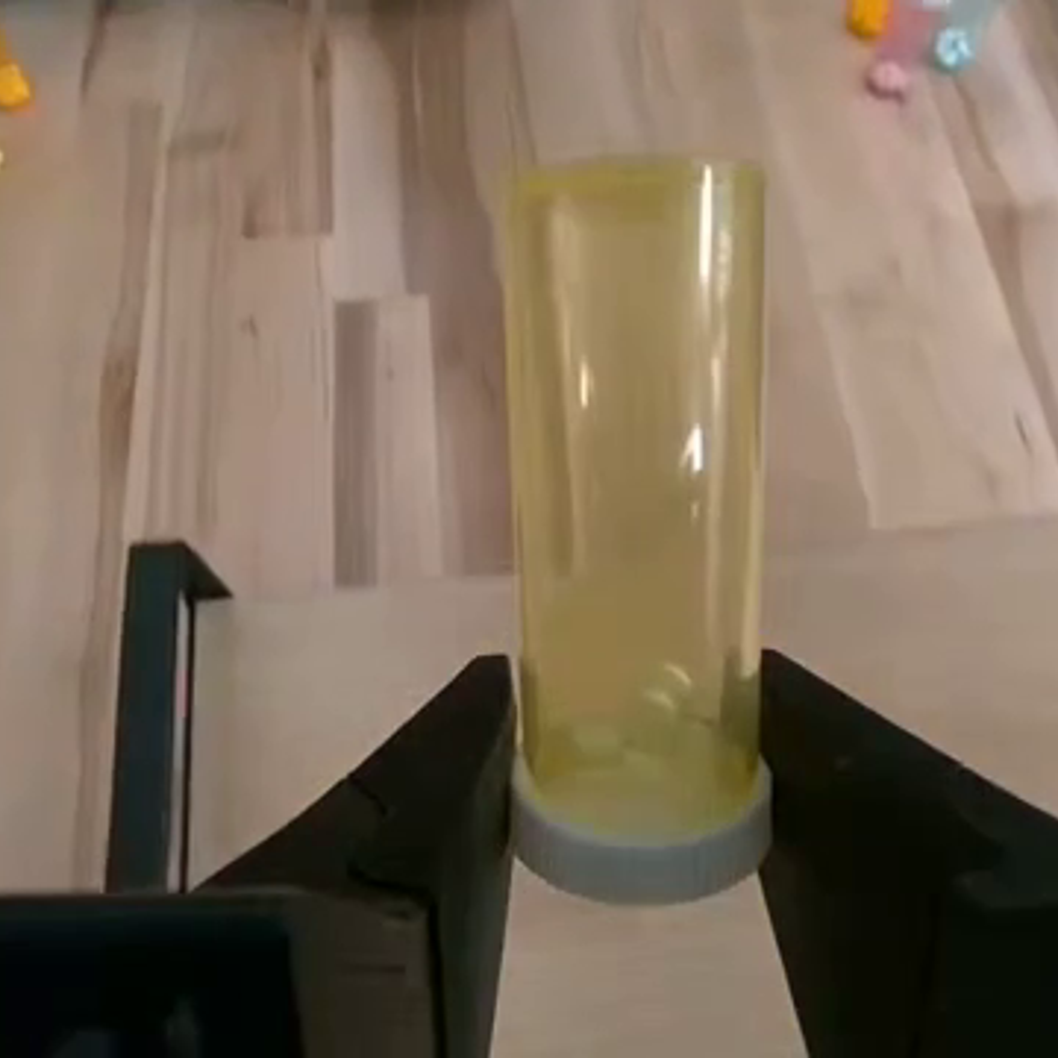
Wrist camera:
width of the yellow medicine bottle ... 1 inch
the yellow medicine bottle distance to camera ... 4 inches
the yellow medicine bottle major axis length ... 3 inches
